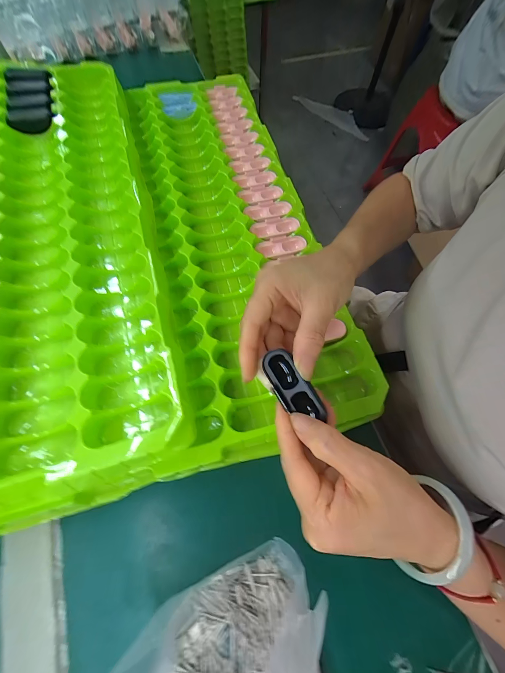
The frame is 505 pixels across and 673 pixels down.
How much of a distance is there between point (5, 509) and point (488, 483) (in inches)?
14.28

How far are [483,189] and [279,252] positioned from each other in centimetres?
19.4

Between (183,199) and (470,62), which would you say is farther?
(470,62)

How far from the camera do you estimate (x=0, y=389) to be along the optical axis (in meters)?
0.235

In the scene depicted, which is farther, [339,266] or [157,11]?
[157,11]

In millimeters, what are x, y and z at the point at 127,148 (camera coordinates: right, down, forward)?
(-159, -240, 350)

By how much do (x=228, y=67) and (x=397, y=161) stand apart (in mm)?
930

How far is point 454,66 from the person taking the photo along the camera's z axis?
896 millimetres

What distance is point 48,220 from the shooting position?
315mm

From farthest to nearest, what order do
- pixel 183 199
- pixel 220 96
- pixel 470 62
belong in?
pixel 470 62, pixel 220 96, pixel 183 199

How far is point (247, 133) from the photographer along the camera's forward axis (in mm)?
419

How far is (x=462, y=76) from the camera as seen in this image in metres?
0.866

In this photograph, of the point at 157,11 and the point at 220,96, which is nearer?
the point at 220,96

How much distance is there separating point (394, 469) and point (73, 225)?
37.1 centimetres

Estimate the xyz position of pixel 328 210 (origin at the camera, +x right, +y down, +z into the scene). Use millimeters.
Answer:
(376, -620, 1352)

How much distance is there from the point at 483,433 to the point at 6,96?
0.664 metres

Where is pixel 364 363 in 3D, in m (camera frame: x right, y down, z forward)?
(0.109, 0.027, 0.267)

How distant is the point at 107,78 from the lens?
1.338ft

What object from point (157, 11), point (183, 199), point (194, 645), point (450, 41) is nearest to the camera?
point (194, 645)

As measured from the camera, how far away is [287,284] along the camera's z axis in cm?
20.2

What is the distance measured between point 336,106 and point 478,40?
0.970m

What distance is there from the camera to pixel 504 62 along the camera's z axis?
2.547ft

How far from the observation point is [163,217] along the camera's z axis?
0.378 metres
